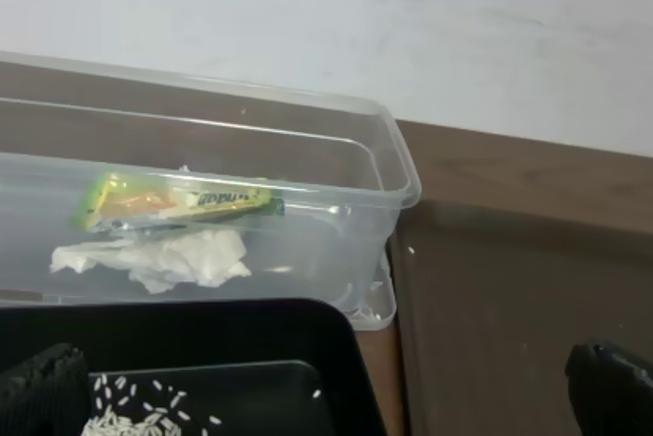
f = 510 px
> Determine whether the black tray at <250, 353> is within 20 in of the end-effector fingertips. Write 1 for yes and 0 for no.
1
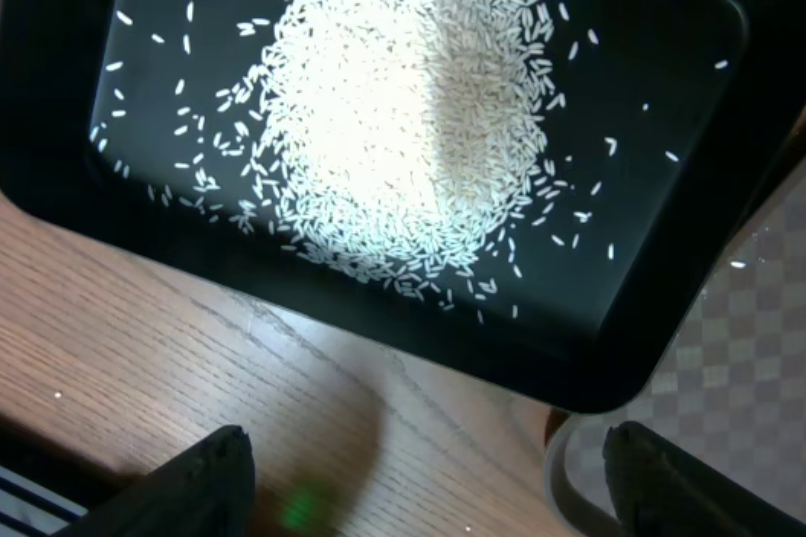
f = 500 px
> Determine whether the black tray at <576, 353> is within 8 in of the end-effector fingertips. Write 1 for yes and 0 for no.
1
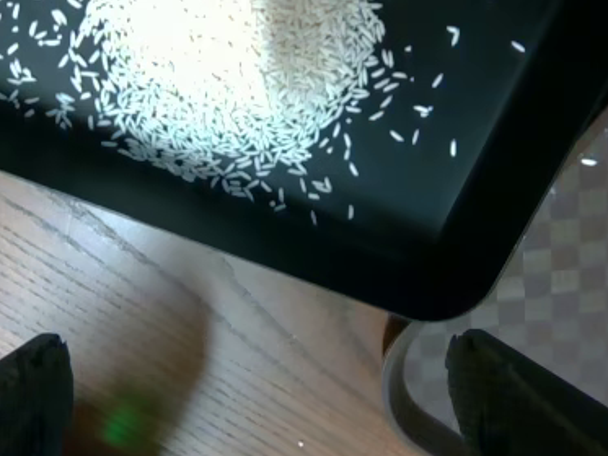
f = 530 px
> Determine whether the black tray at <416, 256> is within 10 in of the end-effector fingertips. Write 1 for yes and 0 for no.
1
